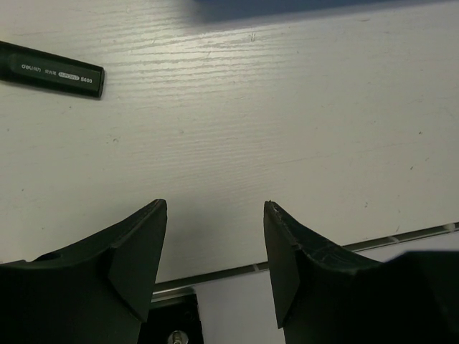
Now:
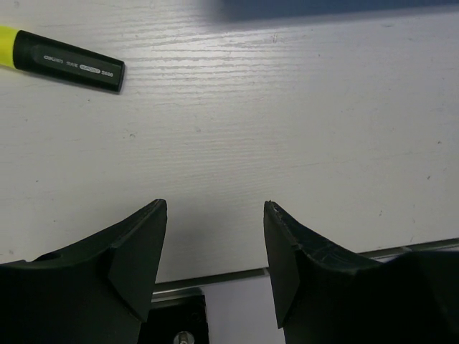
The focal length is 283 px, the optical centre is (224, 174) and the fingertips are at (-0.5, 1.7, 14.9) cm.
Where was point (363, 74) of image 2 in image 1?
[343, 68]
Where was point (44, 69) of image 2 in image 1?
[22, 78]
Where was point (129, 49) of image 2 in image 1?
[108, 55]
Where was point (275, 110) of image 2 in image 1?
[257, 108]
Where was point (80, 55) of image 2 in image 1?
[58, 62]
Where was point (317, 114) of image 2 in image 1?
[298, 110]
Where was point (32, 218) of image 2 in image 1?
[20, 227]
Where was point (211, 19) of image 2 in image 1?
[189, 21]
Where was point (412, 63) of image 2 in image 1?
[390, 56]
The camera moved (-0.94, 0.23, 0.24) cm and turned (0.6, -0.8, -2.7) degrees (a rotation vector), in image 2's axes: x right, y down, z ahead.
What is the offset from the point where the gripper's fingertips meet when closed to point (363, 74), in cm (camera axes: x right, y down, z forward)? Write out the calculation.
Match in image 1: (343, 68)
Lens distortion: small, but the shift is too small to rely on once the turn is undone
Depth ≈ 24.8 cm
Right of the camera ≈ 12.4 cm
Down from the camera ≈ -8.9 cm
Offset = (right, down, depth) − fingertips = (12.4, -8.9, 24.8) − (-0.5, 1.7, 14.9) = (12.9, -10.6, 9.9) cm
Would closing now pinch that exact spot? no
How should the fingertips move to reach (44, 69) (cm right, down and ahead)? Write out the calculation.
Match in image 1: (22, 78)
Lens distortion: small
With the camera's turn undone = (22, 78) rotated by (-0.6, 0.8, 2.7) degrees = (33, 73)
Disparity in x = 33 − 44 = -11 px
Pixels from centre = 33 − 224 = -191 px
Depth = (focal length × move right − pixels from centre × move ahead) / disparity = (283 × (-0.94) − (-191) × 0.24) / (-11) = (-266.02 − (-45.84)) / (-11) = -220.18 / (-11) = 20.0 cm
Right of the camera ≈ -12.9 cm
Down from the camera ≈ -7.6 cm
Offset = (right, down, depth) − fingertips = (-12.9, -7.6, 20.0) − (-0.5, 1.7, 14.9) = (-12.4, -9.3, 5.1) cm
Would closing now pinch that exact spot? no
